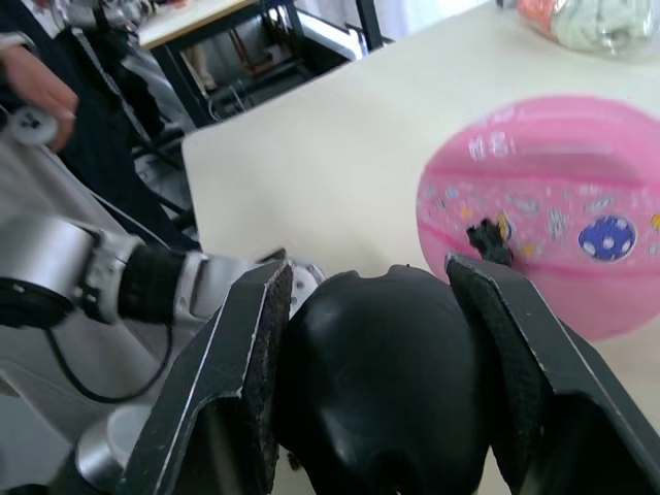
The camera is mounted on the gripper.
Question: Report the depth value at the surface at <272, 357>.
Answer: The depth of the surface at <272, 357> is 7.5 centimeters.

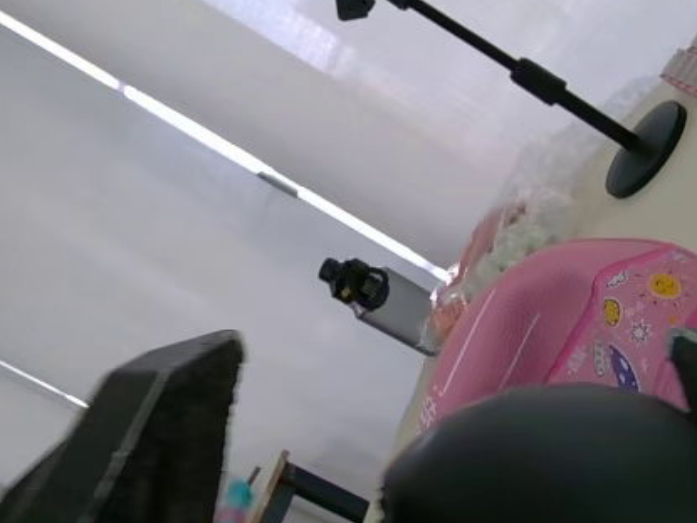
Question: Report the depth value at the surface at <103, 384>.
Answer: The depth of the surface at <103, 384> is 7.5 centimeters.

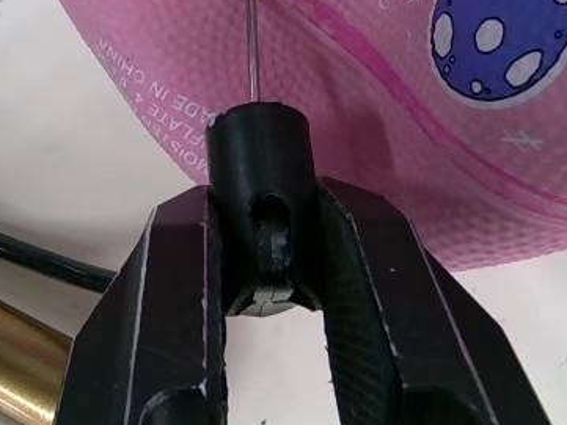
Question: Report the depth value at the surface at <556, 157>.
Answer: The depth of the surface at <556, 157> is 8.9 centimeters.

